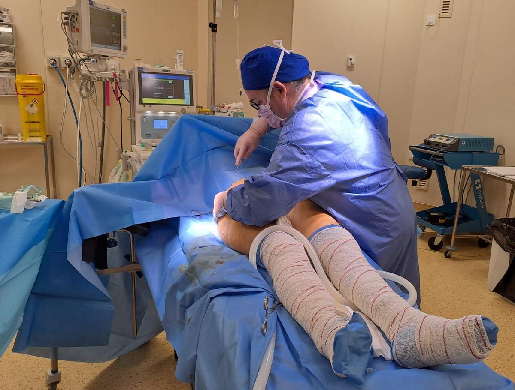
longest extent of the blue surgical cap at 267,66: 0.21m
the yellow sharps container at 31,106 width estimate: 0.13m
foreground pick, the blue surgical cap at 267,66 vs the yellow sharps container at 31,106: The blue surgical cap
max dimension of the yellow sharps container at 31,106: 0.35m
